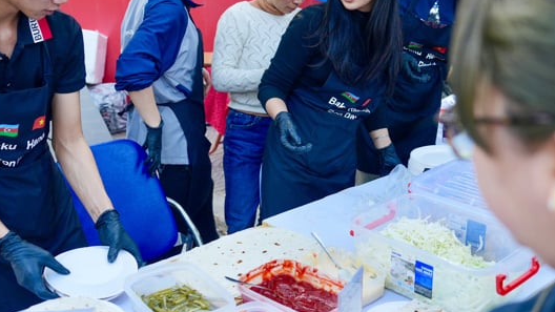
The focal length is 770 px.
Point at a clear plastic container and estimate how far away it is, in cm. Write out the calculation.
Pixel: (443, 271)
Opposite edges: (352, 225), (525, 282)
Size in pixels = √((525 - 352)² + (282 - 225)²) = 182 px
Actual size ≈ 33.2 cm
Distance = focal length · actual size / size in pixels = 770 · 33.2 / 182 = 140.5 cm
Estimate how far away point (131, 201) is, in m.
1.802
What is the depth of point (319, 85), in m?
1.976
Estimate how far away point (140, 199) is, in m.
1.809
